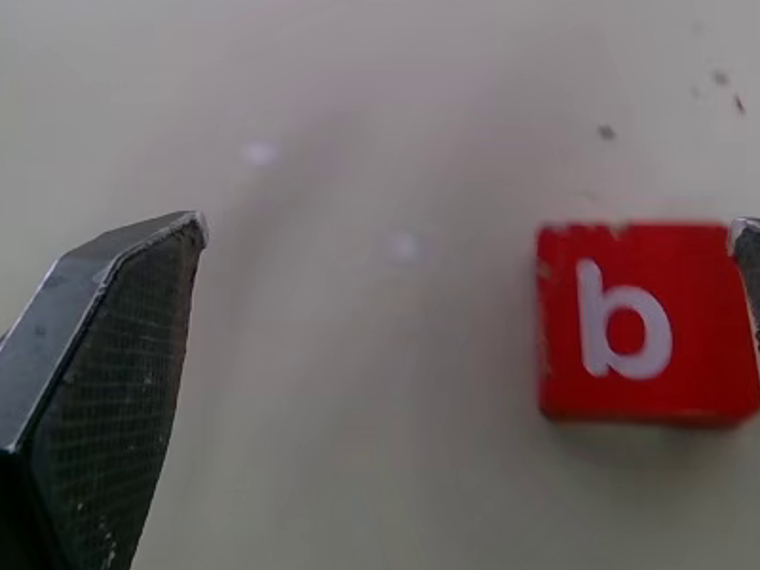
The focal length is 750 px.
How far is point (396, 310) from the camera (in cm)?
13.2
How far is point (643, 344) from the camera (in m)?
0.117
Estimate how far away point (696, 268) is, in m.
0.122
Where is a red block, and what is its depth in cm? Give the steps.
Location: (645, 310)
Edges: (649, 225), (649, 420)
Size in the image = 420 - 225 = 195 px
Actual size ~ 3.3 cm
Depth = focal length * actual size / size in the image = 750 * 3.3 / 195 = 12.7 cm
